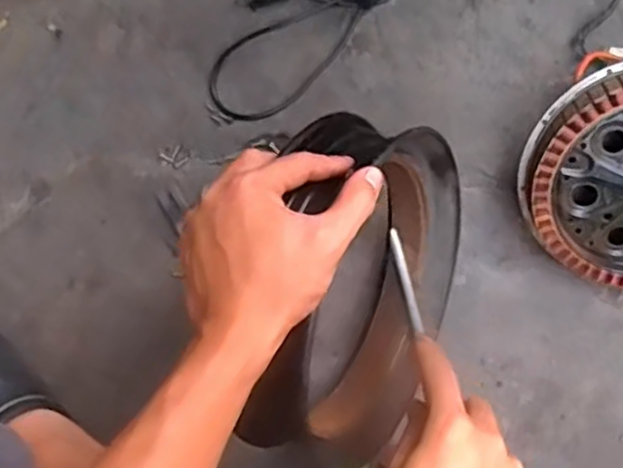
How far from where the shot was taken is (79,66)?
75.5 centimetres

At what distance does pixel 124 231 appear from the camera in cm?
71.2

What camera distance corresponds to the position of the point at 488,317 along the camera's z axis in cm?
67.3

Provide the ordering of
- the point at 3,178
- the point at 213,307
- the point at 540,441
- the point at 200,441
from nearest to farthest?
the point at 200,441, the point at 213,307, the point at 540,441, the point at 3,178

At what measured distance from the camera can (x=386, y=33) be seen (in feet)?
2.42

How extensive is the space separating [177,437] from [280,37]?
485mm

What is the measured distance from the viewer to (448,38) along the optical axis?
28.73 inches

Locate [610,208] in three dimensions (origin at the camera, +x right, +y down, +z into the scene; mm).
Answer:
(270, -23, 613)

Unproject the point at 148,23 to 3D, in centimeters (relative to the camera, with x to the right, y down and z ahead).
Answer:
(-16.9, -22.2, 75.5)

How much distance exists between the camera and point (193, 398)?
1.219 feet

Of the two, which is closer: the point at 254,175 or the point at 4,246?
the point at 254,175

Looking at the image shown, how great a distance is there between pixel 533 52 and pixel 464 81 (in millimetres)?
81

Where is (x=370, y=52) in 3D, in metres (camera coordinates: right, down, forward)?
(0.063, -0.191, 0.736)

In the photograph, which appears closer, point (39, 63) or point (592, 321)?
point (592, 321)

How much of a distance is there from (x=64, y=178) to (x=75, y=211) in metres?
0.04

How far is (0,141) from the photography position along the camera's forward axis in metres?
0.74

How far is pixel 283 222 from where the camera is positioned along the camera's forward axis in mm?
405

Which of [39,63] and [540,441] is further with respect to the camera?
[39,63]

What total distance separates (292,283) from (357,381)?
23.8 centimetres

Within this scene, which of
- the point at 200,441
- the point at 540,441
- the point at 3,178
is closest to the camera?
the point at 200,441

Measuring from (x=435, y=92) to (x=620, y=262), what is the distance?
251mm

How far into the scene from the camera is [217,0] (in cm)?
74.7

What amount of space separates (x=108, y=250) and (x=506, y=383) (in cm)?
40.8
